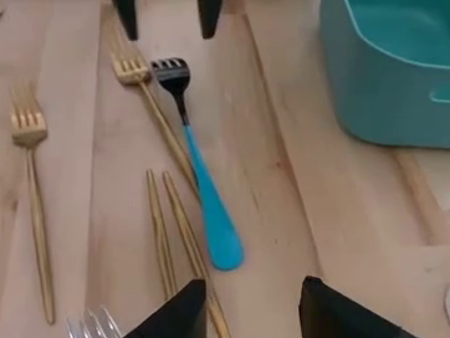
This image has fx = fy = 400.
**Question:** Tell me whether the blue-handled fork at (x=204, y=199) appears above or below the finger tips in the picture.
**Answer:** above

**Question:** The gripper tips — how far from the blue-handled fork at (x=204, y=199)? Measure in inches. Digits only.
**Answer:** 6

